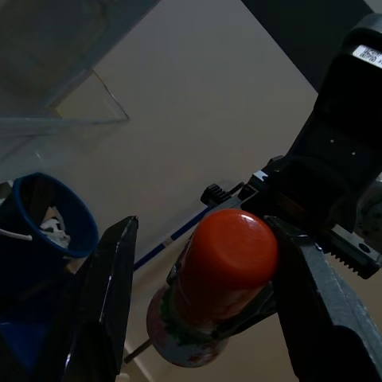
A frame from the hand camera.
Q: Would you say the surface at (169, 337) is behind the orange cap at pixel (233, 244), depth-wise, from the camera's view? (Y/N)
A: Y
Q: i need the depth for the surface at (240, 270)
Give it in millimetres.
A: 85 millimetres
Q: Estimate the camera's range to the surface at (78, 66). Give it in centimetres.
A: 33.2 centimetres
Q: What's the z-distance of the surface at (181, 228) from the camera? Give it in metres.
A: 0.939 metres
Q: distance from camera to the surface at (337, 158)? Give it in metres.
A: 0.153 metres
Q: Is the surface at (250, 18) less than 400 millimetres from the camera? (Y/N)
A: N
